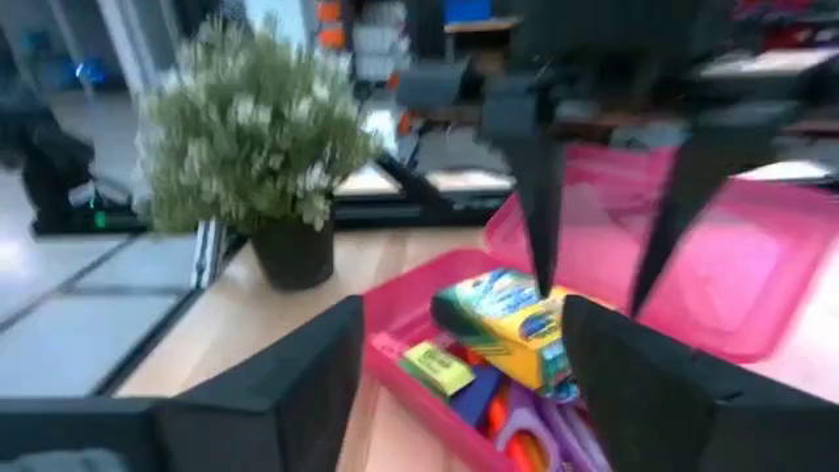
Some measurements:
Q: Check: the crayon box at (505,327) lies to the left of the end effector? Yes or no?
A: no
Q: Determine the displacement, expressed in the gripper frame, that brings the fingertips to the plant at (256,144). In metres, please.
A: 0.122 metres left, 0.013 metres up, 0.194 metres forward
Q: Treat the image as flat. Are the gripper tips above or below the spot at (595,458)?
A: above
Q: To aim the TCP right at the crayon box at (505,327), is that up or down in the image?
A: down
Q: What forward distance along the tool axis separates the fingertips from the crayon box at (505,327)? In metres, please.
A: 0.118 metres
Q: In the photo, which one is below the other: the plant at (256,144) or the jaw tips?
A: the jaw tips
